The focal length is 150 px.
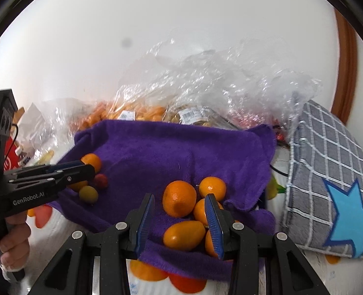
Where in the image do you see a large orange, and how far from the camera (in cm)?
(179, 199), 14.9 cm

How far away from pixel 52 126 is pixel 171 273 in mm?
447

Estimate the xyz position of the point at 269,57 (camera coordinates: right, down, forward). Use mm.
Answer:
(165, -172, 209)

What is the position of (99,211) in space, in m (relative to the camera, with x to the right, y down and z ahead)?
(-0.111, 0.085, 0.169)

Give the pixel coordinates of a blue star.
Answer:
(328,184)

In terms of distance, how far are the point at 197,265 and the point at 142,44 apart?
1.556ft

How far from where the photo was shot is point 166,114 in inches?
12.86

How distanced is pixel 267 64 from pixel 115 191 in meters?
0.32

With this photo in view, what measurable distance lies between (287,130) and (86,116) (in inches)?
18.84

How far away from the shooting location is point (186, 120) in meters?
0.30

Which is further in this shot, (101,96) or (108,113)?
(101,96)

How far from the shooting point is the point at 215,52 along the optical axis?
32.5cm

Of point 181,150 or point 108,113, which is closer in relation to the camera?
point 181,150

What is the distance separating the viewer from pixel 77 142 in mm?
256

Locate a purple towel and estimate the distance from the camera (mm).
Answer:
(172, 151), 259 mm

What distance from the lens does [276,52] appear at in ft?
0.95

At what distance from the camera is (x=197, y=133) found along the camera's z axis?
264mm

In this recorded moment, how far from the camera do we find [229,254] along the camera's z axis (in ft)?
0.19

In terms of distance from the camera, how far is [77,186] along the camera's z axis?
7.08 inches

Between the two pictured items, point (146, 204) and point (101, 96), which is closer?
point (146, 204)
